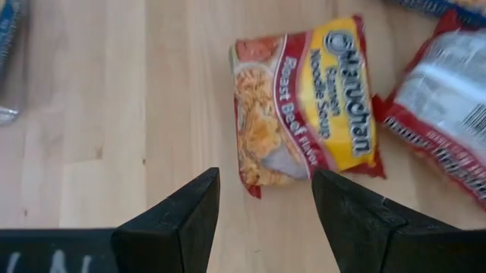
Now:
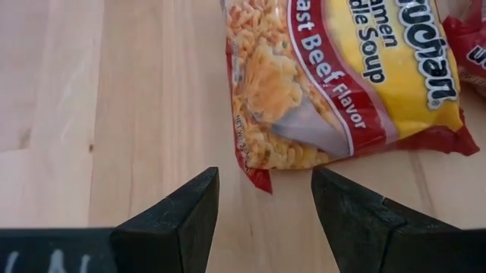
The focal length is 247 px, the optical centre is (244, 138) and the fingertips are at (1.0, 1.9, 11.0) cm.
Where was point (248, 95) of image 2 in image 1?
[247, 138]
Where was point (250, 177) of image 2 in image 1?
[248, 190]
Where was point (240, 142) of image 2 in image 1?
[242, 167]
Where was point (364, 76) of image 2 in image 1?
[318, 133]
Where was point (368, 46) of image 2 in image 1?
[322, 114]
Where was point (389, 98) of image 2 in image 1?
[332, 148]
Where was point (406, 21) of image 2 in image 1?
[347, 99]
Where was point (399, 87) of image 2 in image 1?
[338, 142]
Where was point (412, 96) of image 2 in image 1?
[345, 148]
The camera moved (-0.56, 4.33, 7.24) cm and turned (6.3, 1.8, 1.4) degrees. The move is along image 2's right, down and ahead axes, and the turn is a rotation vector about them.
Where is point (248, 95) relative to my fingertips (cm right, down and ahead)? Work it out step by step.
Same point in image 1: (247, 138)
Lens distortion: small
Without the rotation = (247, 138) rotated by (-6.3, -1.8, -1.4) degrees = (240, 165)
Disparity in y = 165 - 95 = 70 px
Pixels from centre = 165 - 138 = 27 px
Depth = (focal length × move down - pixels from centre × move ahead) / disparity = (247 × 4.33 - 27 × 7.24) / 70 = (1069.51 - 195.48) / 70 = 874.03 / 70 = 12.5 cm
Right of the camera = (x - centre x) × depth / focal length = (248 - 244) × 12.5 / 247 = 0.2 cm
Down from the camera = (y - centre y) × depth / focal length = (95 - 138) × 12.5 / 247 = -2.2 cm
Offset = (right, down, depth) - fingertips = (0.2, -2.2, 12.5) - (1.0, 1.9, 11.0) = (-0.8, -4.1, 1.5) cm
Would closing now pinch that exact spot? no
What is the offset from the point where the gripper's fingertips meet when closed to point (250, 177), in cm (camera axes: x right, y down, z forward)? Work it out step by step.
Same point in image 1: (248, 190)
Lens distortion: small
Without the rotation = (248, 190) rotated by (-6.3, -1.8, -1.4) degrees = (242, 219)
Disparity in y = 219 - 177 = 42 px
Pixels from centre = 219 - 138 = 81 px
Depth = (focal length × move down - pixels from centre × move ahead) / disparity = (247 × 4.33 - 81 × 7.24) / 42 = (1069.51 - 586.44) / 42 = 483.07 / 42 = 11.5 cm
Right of the camera = (x - centre x) × depth / focal length = (250 - 244) × 11.5 / 247 = 0.3 cm
Down from the camera = (y - centre y) × depth / focal length = (177 - 138) × 11.5 / 247 = 1.8 cm
Offset = (right, down, depth) - fingertips = (0.3, 1.8, 11.5) - (1.0, 1.9, 11.0) = (-0.7, -0.1, 0.5) cm
Would closing now pinch that exact spot? maybe
